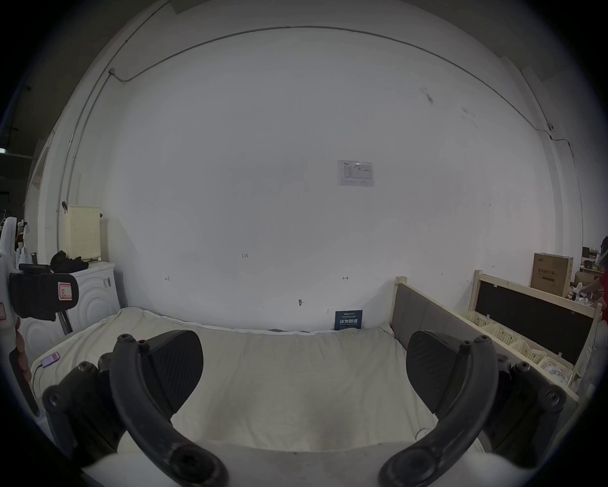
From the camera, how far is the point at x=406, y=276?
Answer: 109.0 centimetres
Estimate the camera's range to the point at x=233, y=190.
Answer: 104.9 centimetres
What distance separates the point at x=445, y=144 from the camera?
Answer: 102.1 centimetres
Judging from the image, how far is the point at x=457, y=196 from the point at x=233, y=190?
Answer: 160.6 centimetres
